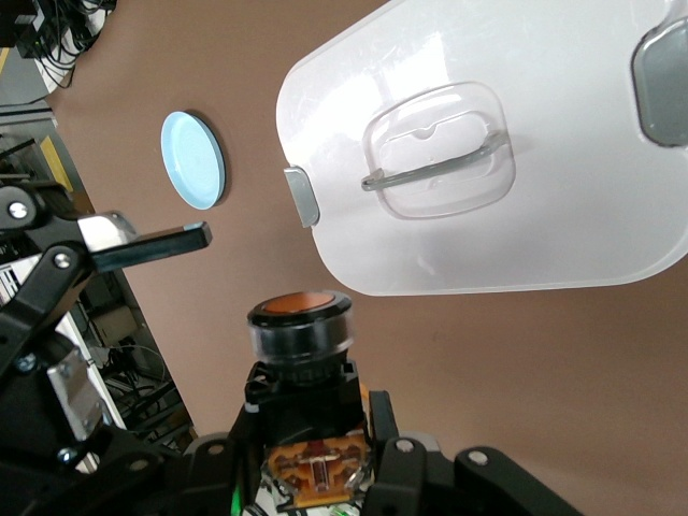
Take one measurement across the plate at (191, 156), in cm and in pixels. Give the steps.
Actual size ≈ 18.6 cm
Opposite edges: (177, 112), (209, 208)
Apparent size = √((209 - 177)² + (208 - 112)²) = 101 px
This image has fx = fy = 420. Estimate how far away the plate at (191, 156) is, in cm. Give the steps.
Depth = focal length × actual size / apparent size = 420 × 18.6 / 101 = 77.3 cm
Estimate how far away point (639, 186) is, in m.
0.25
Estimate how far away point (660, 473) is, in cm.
46.5
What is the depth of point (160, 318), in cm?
123.3
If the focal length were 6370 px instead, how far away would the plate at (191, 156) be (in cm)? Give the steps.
Depth = focal length × actual size / apparent size = 6370 × 18.6 / 101 = 1173.1 cm
